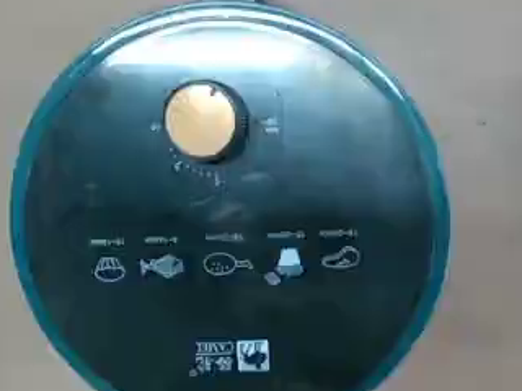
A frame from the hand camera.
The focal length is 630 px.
Q: gripper aperture needed for the knob?
A: 3.5 centimetres
Q: How far back from the lens is the knob?
A: 26.6 centimetres
